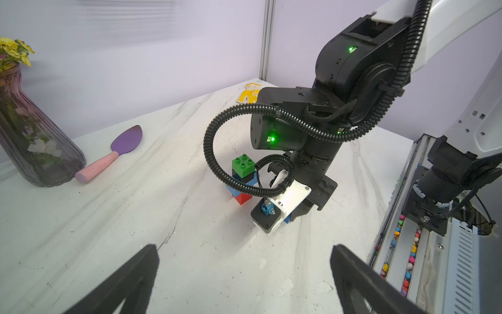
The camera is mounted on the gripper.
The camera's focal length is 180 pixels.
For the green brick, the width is 3.8 centimeters.
